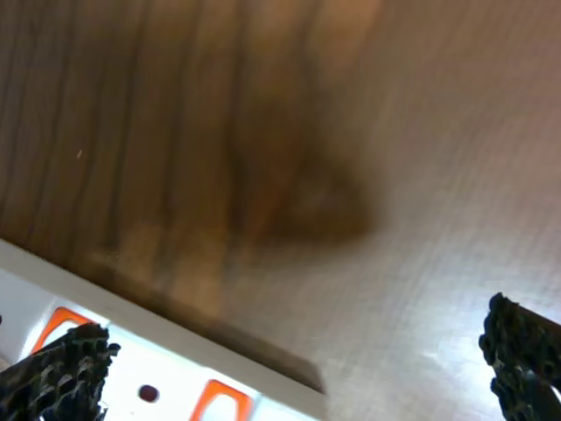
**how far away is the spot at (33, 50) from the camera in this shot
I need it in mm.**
134 mm

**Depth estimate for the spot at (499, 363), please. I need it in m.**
0.088 m

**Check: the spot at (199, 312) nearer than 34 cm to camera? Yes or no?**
yes

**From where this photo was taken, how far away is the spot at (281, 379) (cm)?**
13.9 cm

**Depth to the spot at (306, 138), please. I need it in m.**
0.134 m

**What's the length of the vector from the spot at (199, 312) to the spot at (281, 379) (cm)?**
3.9 cm

